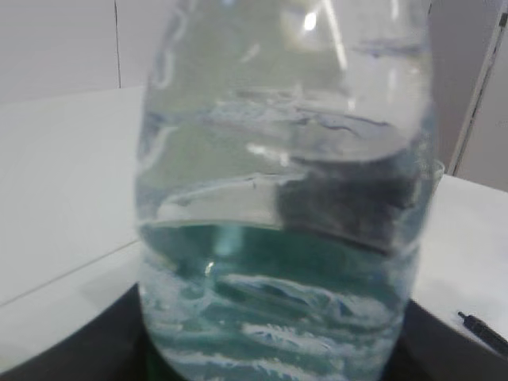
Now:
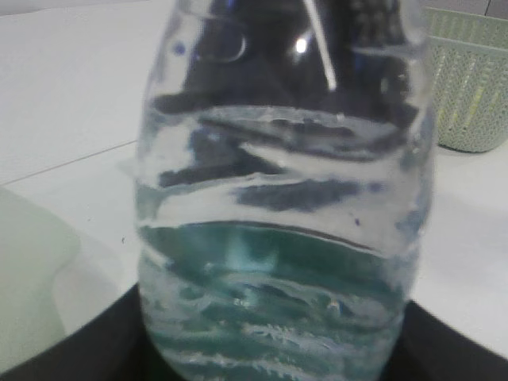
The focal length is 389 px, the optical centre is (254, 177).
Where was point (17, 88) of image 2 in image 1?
out of view
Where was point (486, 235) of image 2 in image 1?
hidden
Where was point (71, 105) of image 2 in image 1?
[31, 233]
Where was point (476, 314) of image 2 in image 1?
out of view
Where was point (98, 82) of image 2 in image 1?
[56, 201]
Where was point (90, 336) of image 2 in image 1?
on the gripper
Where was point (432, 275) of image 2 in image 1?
out of view
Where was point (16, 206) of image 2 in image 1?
out of view
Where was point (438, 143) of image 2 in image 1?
hidden
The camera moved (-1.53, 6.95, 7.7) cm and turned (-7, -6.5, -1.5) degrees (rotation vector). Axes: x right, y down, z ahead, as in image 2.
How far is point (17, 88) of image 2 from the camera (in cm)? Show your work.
Same point in image 1: out of view, so can't triangulate
Estimated depth: about 40.9 cm
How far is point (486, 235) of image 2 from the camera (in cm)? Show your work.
Same point in image 1: hidden, so can't triangulate
Estimated depth: about 25.0 cm
